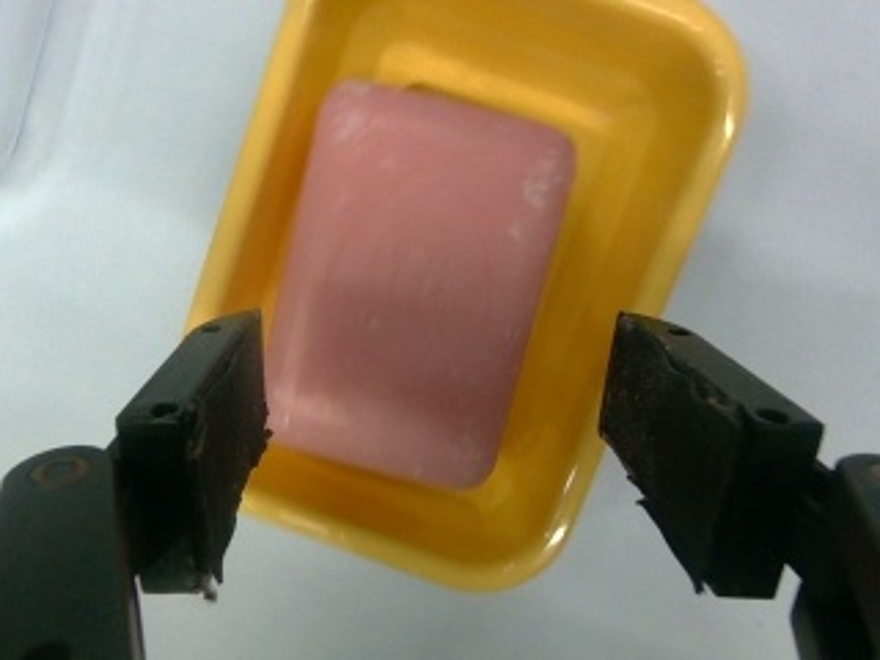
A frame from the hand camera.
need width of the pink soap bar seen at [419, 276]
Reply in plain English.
About 5.0 cm.

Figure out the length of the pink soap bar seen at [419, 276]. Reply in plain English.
It's 7.6 cm long.

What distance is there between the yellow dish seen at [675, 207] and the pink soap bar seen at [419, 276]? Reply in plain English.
Estimated: 5.3 cm.

